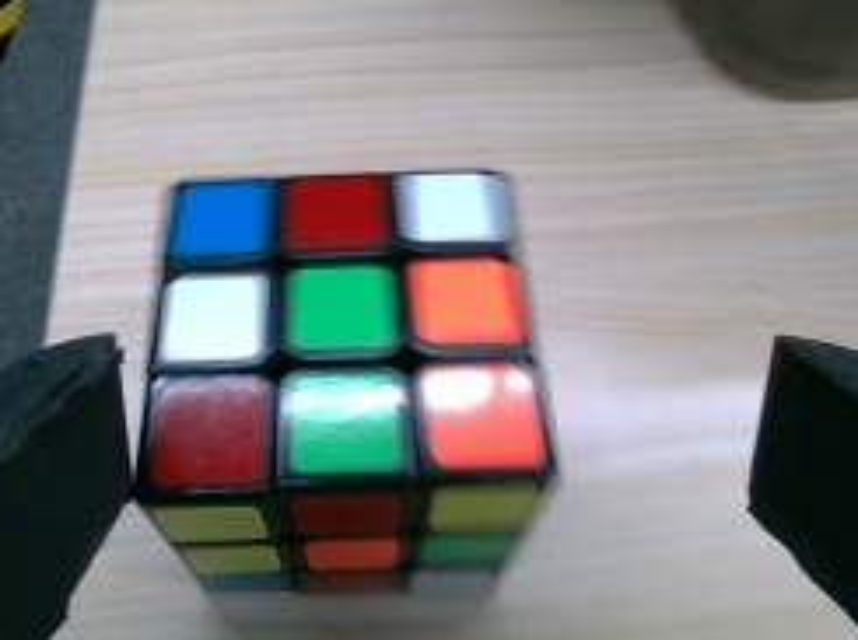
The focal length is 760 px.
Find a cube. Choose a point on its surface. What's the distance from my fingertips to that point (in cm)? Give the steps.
Where the fingertips would meet: at (443, 386), depth ≈ 11.4 cm
Cube: at (348, 445), depth ≈ 10.1 cm
Ahead = object depth - fingertip depth = 10.1 - 11.4 = -1.3 cm
Right of the fingertips ≈ -1.4 cm
Down from the fingertips ≈ 0.7 cm
Straight-line distance = √(ahead² + right² + down²) = √((-1.3)² + (-1.4)² + 0.7²) = 2.0 cm
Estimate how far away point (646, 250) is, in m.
0.190
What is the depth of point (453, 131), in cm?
21.3
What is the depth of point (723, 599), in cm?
14.5
